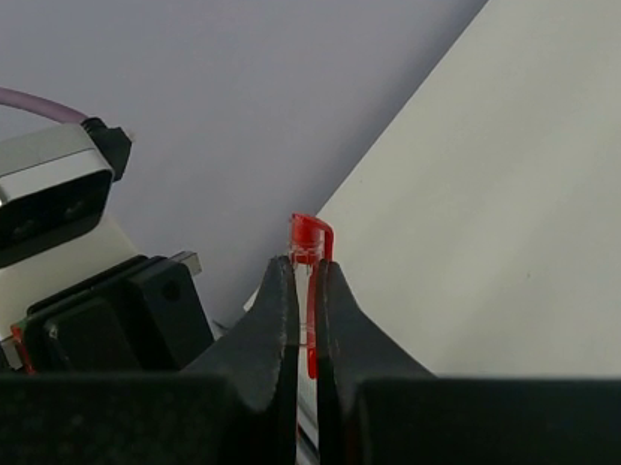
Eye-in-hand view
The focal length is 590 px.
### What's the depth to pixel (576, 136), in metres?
0.522 m.

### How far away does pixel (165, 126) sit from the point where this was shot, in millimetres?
642 mm.

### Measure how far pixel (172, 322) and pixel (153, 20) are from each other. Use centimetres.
46.9 cm.

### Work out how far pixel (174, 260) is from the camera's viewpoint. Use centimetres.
22.3 cm.

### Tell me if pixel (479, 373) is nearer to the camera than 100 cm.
Yes.

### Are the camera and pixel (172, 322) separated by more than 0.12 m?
Yes.

